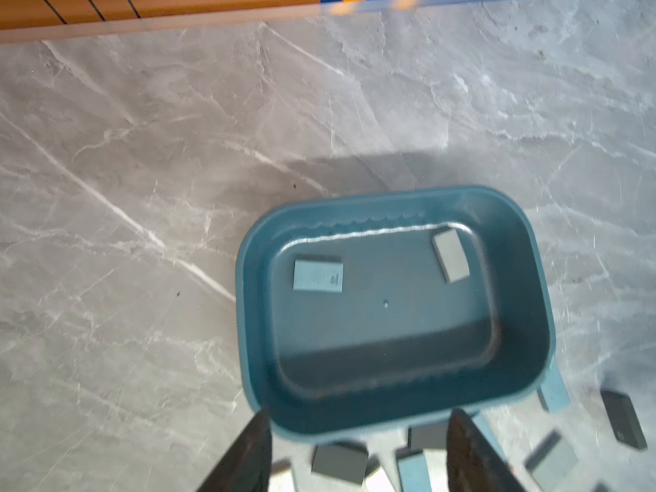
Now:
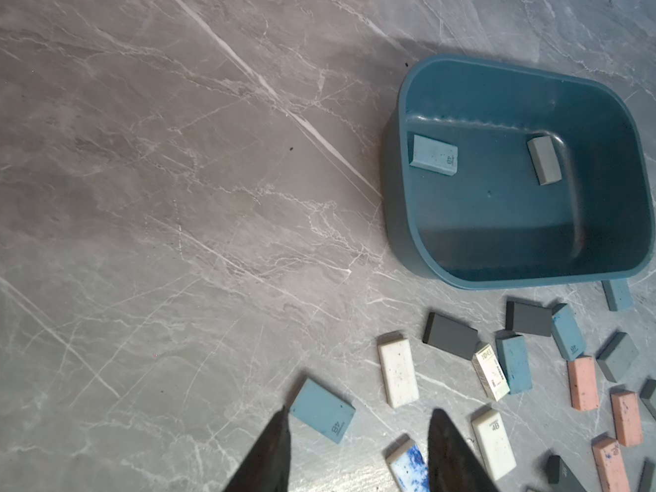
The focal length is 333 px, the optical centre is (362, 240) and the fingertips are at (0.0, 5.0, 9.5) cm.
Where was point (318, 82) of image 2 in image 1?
[204, 225]
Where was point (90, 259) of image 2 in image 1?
[5, 423]
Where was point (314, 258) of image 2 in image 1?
[200, 396]
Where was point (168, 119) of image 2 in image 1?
[70, 289]
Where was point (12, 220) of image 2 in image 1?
out of view
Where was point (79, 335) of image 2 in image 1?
out of view
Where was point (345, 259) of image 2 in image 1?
[230, 392]
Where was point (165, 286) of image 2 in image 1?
[65, 439]
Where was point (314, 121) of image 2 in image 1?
[200, 263]
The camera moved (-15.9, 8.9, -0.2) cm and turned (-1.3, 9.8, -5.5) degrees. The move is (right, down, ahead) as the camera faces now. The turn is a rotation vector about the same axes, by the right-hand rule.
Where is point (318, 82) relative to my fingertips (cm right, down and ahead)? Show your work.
In image 1: (204, 225)
Lens distortion: small
Without the rotation = (204, 225) rotated by (1.3, -9.8, 5.5) degrees = (130, 196)
Parallax in x = 130 − 318 = -188 px
Pixels from centre = 130 − 362 = -232 px
Depth = (focal length × move right − pixels from centre × move ahead) / parallax = (333 × (-15.9) − (-232) × (-0.2)) / (-188) = (-5294.7 − 46.4) / (-188) = -5341.1 / (-188) = 28.4 cm
Right of the camera ≈ -3.7 cm
Down from the camera ≈ -12.6 cm
Offset = (right, down, depth) − fingertips = (-3.7, -12.6, 28.4) − (0.0, 5.0, 9.5) = (-3.7, -17.6, 18.9) cm
Would closing now pinch that exact spot? no
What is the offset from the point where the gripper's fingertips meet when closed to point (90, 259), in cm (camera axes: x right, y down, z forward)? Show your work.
In image 1: (5, 423)
Lens distortion: small
Without the rotation = (5, 423) rotated by (1.3, -9.8, 5.5) degrees = (-162, 411)
Parallax in x = -162 − 90 = -252 px
Pixels from centre = -162 − 362 = -524 px
Depth = (focal length × move right − pixels from centre × move ahead) / parallax = (333 × (-15.9) − (-524) × (-0.2)) / (-252) = (-5294.7 − 104.8) / (-252) = -5399.5 / (-252) = 21.4 cm
Right of the camera = (x − centre x) × depth / focal length = (90 − 362) × 21.4 / 333 = -17.5 cm
Down from the camera = (y − centre y) × depth / focal length = (259 − 240) × 21.4 / 333 = 1.2 cm
Offset = (right, down, depth) − fingertips = (-17.5, 1.2, 21.4) − (0.0, 5.0, 9.5) = (-17.5, -3.8, 11.9) cm
Would closing now pinch that exact spot? no
